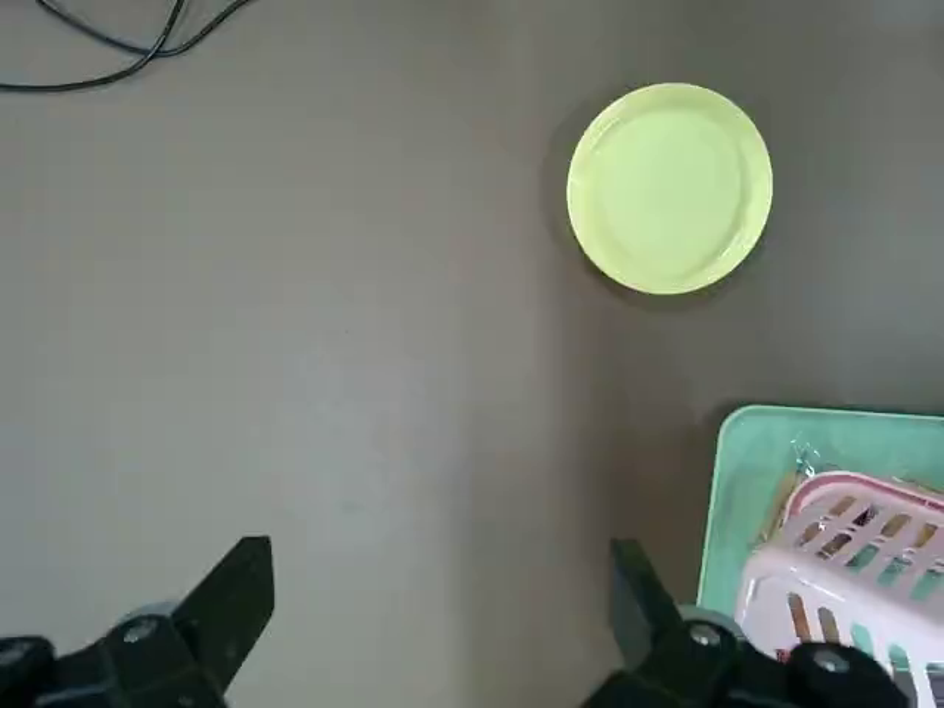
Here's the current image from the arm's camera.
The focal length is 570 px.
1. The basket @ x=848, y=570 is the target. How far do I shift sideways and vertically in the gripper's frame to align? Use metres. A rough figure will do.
0.21 to the right, then 0.08 down
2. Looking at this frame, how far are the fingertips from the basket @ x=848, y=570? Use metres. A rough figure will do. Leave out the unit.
0.28
